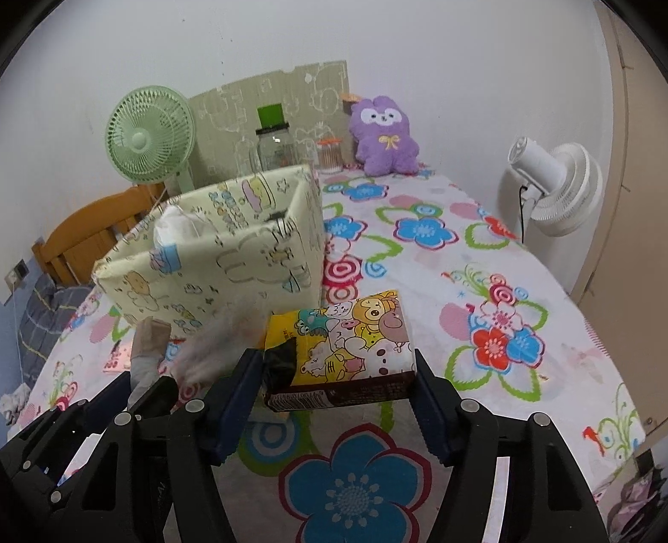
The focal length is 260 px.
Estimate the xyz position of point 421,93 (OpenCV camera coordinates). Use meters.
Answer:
(0.222, -0.458, 0.531)

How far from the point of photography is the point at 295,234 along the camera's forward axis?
0.509 ft

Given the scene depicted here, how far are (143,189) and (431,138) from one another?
81.0 cm

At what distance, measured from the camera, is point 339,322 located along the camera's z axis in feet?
0.38

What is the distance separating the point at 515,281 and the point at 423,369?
19.4 cm

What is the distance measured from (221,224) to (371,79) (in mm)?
520

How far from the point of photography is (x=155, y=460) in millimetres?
57

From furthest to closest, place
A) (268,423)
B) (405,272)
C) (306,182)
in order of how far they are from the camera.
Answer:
(405,272)
(306,182)
(268,423)

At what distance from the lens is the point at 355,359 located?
0.10 metres

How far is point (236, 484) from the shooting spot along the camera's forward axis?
11.1 centimetres

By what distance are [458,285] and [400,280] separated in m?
0.06

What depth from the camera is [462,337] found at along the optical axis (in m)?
0.18

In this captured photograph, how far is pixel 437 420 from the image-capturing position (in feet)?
0.22

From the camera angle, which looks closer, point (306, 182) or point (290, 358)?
point (290, 358)

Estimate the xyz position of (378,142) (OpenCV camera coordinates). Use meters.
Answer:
(0.091, -0.267, 0.489)

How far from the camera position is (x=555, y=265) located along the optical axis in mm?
880

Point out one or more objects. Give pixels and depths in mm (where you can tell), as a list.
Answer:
- basket (215, 258): 156 mm
- yellow cartoon tissue pack (356, 343): 105 mm
- white fan (550, 182)
